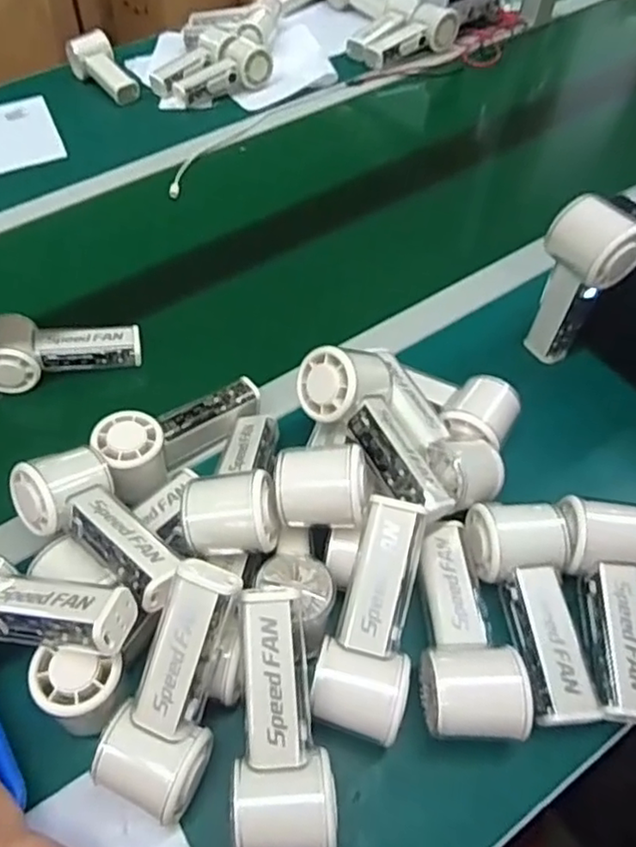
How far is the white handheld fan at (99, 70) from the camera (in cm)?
97.6
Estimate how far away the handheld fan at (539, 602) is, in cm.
43.3
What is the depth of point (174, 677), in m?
0.359
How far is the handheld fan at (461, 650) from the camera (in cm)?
43.4
